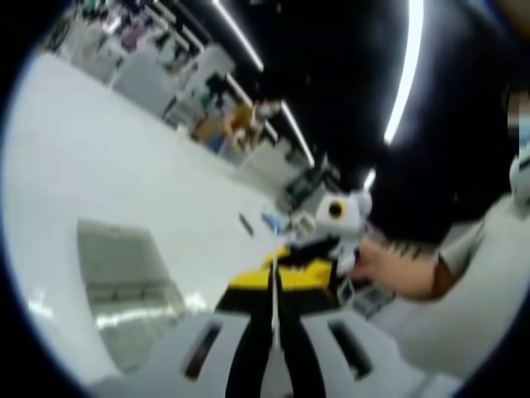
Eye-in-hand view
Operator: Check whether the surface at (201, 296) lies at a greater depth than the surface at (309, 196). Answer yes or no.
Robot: No
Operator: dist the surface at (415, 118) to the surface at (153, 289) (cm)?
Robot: Roughly 324 cm
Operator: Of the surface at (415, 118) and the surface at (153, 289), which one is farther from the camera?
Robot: The surface at (415, 118)
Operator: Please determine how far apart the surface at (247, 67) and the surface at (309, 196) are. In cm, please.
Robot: Roughly 456 cm
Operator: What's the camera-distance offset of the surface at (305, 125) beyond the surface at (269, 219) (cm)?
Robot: Roughly 391 cm
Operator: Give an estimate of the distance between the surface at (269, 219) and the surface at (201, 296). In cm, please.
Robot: Roughly 84 cm
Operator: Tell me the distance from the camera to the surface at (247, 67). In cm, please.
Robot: Roughly 434 cm
